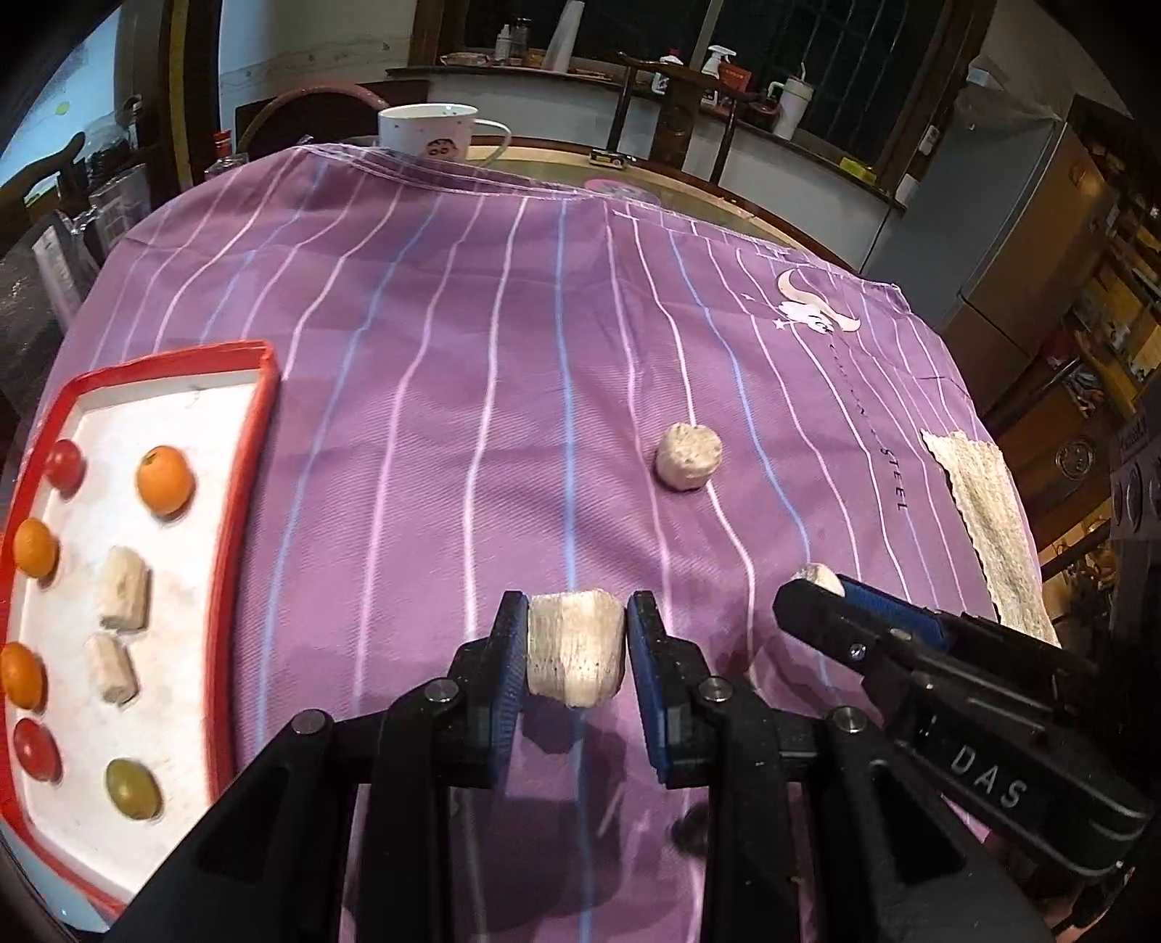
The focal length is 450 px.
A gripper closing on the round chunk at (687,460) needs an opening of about 33 mm.
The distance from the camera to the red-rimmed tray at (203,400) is 194 mm.
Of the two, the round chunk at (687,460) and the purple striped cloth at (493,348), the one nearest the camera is the round chunk.
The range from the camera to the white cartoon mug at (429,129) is 300 mm.
